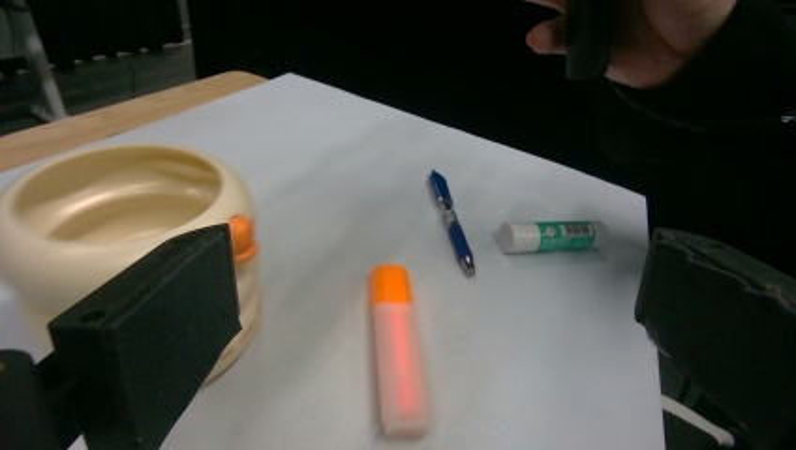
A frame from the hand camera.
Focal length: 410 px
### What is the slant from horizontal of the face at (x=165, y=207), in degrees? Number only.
70

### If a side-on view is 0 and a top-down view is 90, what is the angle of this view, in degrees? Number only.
37

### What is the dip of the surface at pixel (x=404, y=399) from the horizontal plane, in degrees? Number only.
11

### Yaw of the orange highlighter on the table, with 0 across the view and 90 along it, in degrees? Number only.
84

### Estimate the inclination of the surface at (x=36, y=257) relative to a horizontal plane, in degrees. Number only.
42

